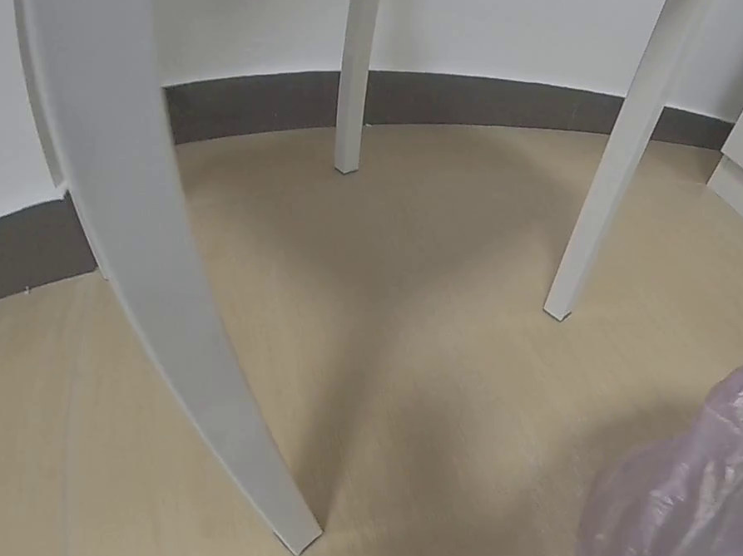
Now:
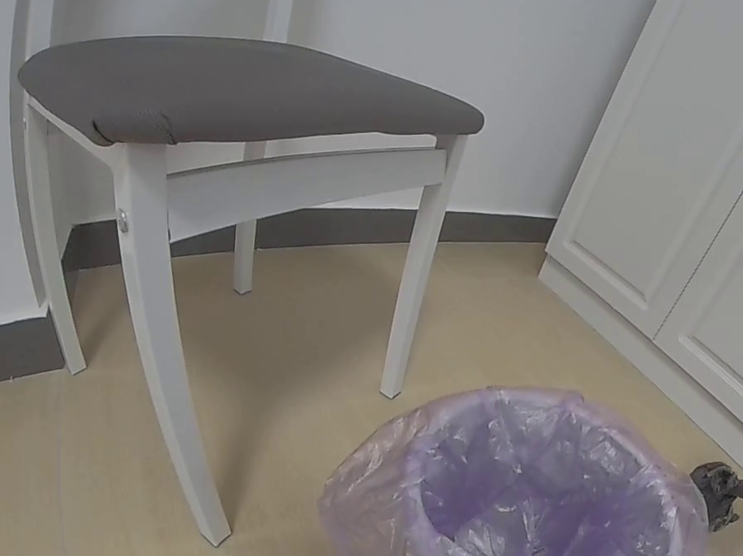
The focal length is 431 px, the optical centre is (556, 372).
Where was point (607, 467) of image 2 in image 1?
out of view
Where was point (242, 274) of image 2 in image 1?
[346, 147]
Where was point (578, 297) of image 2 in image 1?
out of view
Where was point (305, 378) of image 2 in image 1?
[436, 285]
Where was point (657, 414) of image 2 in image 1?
out of view
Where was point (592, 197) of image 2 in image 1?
out of view
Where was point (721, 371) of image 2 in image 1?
out of view
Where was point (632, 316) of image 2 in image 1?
out of view
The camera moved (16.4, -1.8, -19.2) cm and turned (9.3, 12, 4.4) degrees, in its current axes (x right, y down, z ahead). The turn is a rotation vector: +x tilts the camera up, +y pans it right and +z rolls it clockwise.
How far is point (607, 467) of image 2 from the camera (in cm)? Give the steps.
In image 1: out of view, so can't triangulate
Depth ≈ 40.9 cm
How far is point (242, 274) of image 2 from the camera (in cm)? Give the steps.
In image 1: (346, 147)
Lens distortion: too large to triangulate
Depth ≈ 65.9 cm
